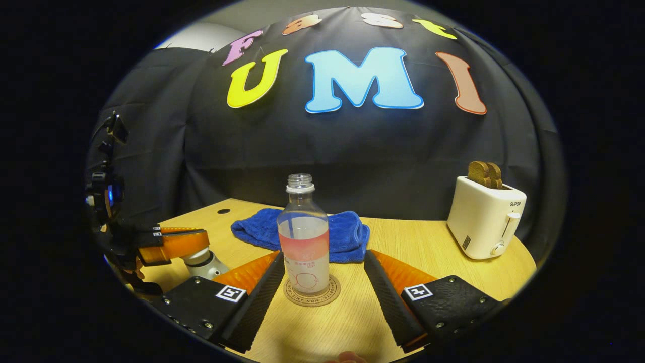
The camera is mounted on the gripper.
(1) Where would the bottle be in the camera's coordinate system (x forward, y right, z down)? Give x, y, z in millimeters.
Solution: 164, -21, 43
